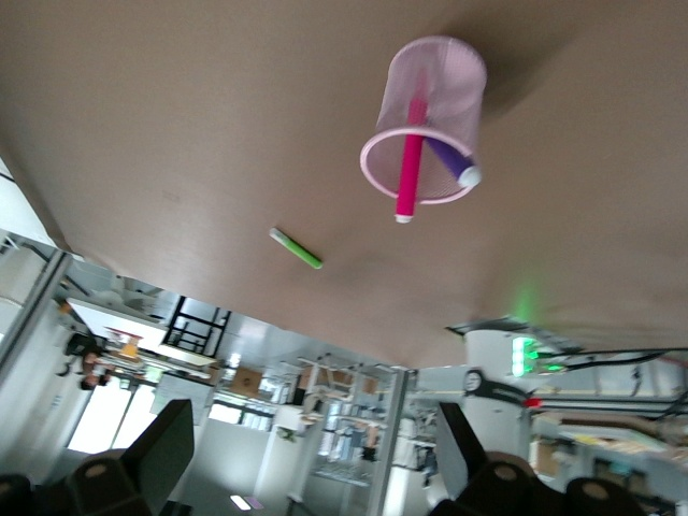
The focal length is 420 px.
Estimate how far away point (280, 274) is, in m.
0.90
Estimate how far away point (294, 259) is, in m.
0.80
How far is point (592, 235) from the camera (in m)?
0.50
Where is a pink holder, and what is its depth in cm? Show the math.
Location: (435, 81)
Edges: (411, 217), (432, 37)
Span in pixels = sqrt((432 - 411)^2 + (217 - 37)^2) = 181 px
True span: about 13.9 cm
Distance = focal length * true span / span in pixels = 420 * 13.9 / 181 = 32.3 cm
